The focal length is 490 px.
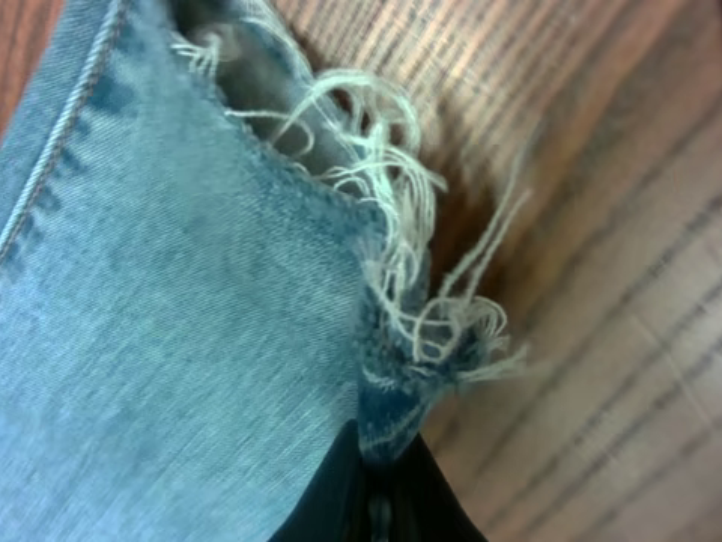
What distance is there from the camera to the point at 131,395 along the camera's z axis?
0.136 m

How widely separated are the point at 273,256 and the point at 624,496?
3.80 inches

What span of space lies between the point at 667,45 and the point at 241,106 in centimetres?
8.1

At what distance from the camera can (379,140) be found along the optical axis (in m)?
0.097

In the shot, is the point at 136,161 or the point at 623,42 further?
the point at 136,161

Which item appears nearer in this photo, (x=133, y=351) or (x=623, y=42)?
(x=623, y=42)

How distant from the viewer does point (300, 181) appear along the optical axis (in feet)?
0.343

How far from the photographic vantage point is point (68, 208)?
125 mm

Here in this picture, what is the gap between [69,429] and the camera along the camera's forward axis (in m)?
0.148

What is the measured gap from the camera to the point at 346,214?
101 mm

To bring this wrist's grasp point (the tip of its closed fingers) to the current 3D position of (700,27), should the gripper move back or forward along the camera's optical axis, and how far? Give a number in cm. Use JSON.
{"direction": "back", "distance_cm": 1.7}

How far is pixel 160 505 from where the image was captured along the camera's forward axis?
0.145 meters

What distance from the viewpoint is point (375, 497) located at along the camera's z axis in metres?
0.072

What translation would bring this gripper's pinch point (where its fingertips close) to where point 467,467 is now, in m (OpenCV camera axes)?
(0.023, 0.014, 0.023)

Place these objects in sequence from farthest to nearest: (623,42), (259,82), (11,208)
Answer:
1. (11,208)
2. (259,82)
3. (623,42)

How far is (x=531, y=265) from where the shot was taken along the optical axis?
3.87 inches

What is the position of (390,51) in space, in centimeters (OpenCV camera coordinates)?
(0.6, -4.2, 9.4)

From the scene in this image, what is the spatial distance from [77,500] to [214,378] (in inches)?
3.05

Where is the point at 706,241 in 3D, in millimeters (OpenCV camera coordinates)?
(64, -5, 87)

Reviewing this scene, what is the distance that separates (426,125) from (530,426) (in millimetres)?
70

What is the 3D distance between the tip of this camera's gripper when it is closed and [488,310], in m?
0.036

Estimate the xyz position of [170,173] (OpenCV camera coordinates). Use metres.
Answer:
(-0.044, -0.022, 0.113)

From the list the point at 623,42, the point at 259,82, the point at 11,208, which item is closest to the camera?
the point at 623,42

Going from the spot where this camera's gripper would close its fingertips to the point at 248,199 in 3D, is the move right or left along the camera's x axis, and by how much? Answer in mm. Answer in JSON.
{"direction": "left", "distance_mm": 28}

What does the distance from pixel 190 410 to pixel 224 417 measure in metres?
0.010

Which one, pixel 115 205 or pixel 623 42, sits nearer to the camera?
pixel 623 42
